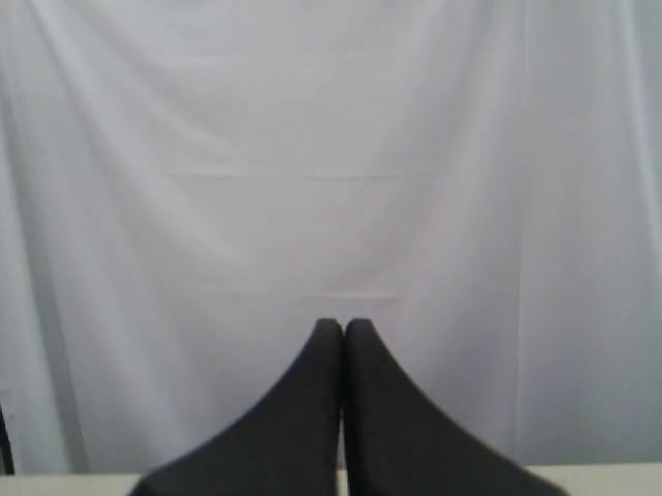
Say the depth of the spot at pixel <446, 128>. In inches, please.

~31.2in

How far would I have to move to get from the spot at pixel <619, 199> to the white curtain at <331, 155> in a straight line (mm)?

~440mm

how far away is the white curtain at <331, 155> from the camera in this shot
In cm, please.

~82.8cm

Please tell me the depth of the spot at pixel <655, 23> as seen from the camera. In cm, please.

~69.9cm

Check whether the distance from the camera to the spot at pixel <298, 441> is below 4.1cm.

no

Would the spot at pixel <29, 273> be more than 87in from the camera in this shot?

no

